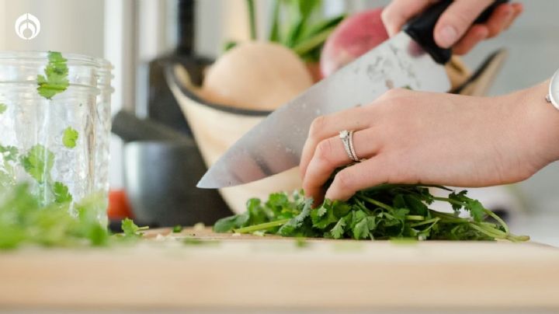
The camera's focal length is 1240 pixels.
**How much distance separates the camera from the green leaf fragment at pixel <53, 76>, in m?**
0.920 m or so.

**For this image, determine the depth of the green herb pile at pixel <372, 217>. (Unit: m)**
It's roughly 0.925 m from the lens.

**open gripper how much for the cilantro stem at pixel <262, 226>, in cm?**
Close to 0.5 cm.

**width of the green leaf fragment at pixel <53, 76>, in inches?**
About 0.9 in, judging by the image.

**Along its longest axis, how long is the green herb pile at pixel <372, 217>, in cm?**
23.8 cm, roughly.

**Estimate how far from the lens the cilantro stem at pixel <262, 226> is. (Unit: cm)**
Its depth is about 99.0 cm.

